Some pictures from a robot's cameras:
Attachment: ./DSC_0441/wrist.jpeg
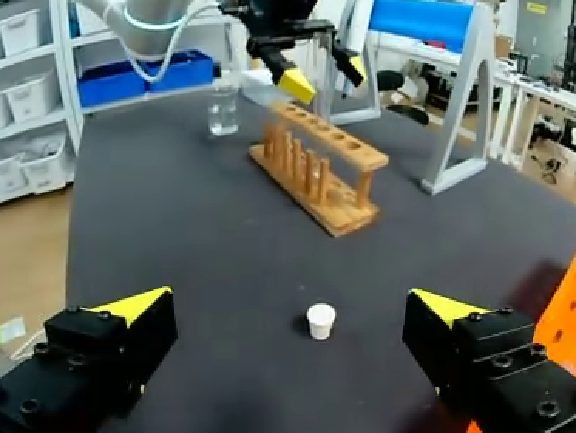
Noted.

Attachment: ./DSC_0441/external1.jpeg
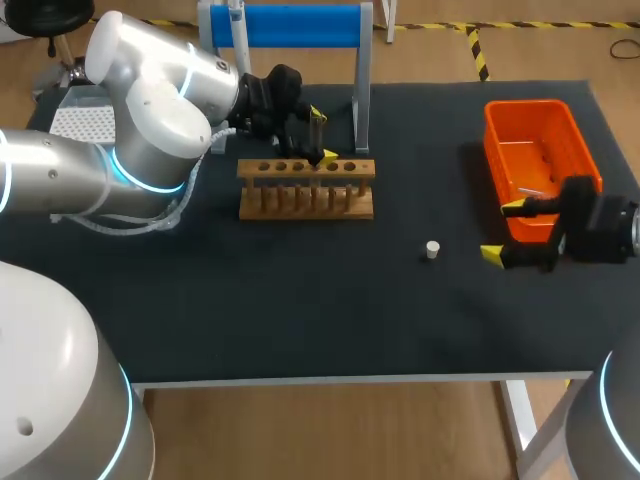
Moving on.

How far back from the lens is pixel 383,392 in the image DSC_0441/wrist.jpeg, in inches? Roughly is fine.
Approximately 8 inches.
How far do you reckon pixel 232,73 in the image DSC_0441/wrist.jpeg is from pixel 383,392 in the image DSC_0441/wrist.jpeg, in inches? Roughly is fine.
It's about 85 inches.
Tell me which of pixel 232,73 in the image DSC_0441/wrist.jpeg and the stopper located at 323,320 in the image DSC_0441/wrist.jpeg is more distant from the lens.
That would be pixel 232,73 in the image DSC_0441/wrist.jpeg.
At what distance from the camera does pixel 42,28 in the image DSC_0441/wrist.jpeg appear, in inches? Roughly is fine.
51 inches from the camera.
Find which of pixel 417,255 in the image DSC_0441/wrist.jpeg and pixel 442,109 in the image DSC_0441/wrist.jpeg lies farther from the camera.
Pixel 442,109 in the image DSC_0441/wrist.jpeg is farther.
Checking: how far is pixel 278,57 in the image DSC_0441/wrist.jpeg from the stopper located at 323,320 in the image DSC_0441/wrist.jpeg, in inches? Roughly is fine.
My estimate is 11 inches.
